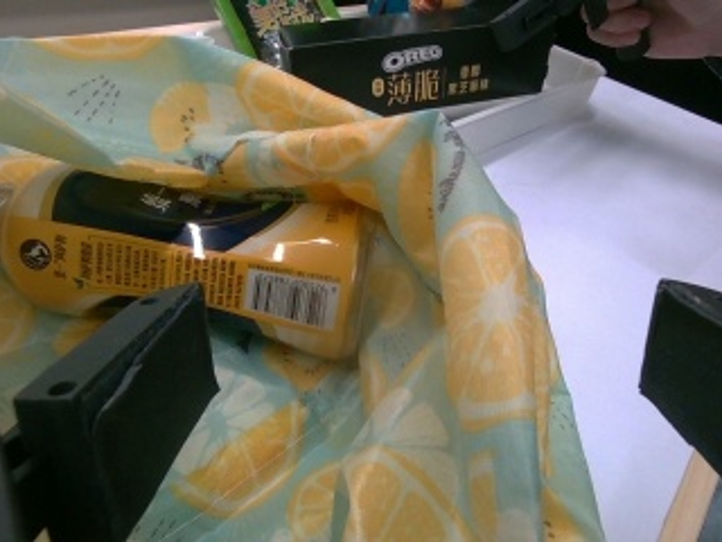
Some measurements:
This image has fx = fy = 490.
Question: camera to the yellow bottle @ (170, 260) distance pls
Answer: 18 cm

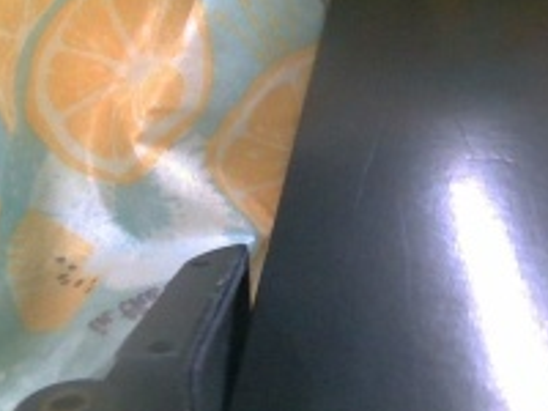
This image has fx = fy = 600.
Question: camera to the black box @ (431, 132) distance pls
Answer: 9 cm

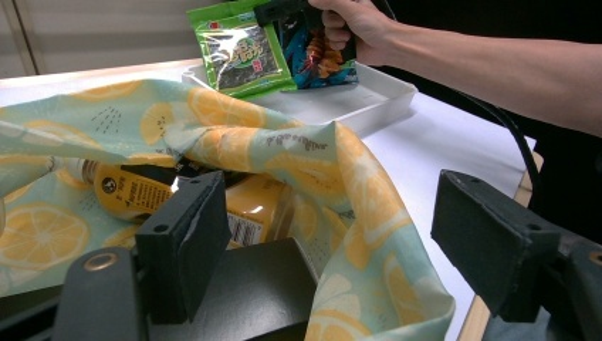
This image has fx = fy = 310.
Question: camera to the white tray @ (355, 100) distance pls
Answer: 51 cm

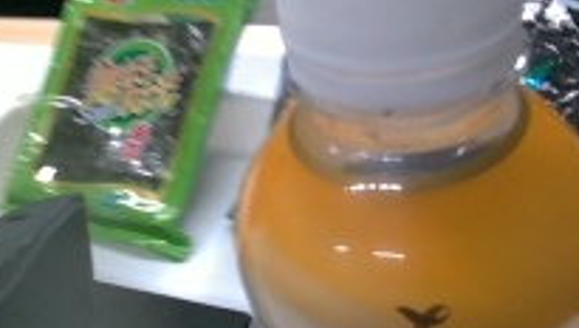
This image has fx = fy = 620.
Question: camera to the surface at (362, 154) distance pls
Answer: 7 cm

